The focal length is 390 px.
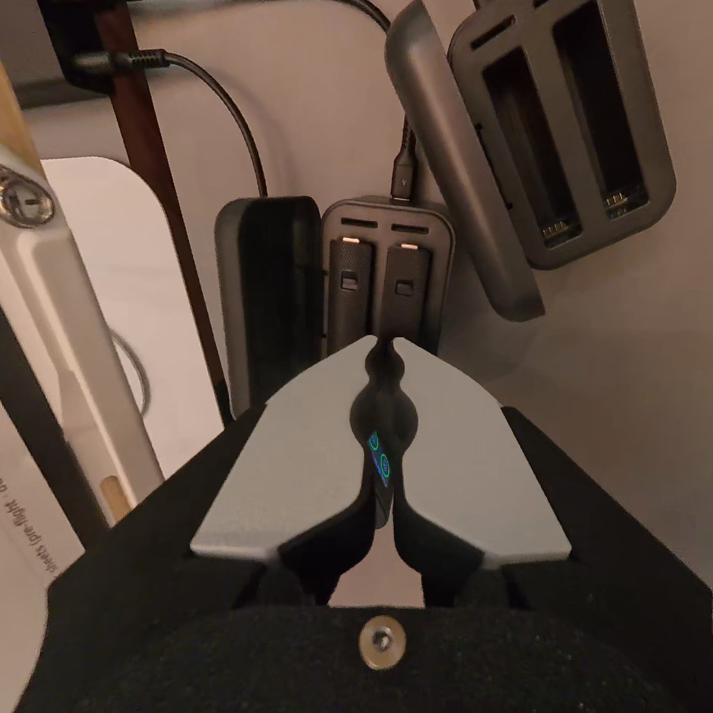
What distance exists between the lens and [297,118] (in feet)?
0.573

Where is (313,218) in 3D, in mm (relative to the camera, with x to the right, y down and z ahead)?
(-14, -47, 140)

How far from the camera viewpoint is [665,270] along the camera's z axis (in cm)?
16.3

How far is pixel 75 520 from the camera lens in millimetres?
128

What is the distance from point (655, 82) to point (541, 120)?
6.4cm

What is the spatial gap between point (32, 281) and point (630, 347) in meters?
0.222

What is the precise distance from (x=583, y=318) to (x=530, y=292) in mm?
106

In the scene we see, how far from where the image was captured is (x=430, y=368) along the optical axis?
0.354 ft

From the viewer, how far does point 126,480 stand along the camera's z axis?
4.85 inches

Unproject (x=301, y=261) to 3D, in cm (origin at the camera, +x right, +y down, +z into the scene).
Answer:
(-1.8, -3.3, 14.0)

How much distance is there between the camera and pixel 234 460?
8.1cm

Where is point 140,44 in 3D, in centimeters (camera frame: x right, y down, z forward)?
(-8.9, -12.9, 17.8)

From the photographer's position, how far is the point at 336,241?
0.137m

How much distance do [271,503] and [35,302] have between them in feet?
0.257

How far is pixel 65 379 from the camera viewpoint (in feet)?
0.362

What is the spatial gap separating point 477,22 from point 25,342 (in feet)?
0.482

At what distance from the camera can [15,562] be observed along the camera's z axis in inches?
4.70
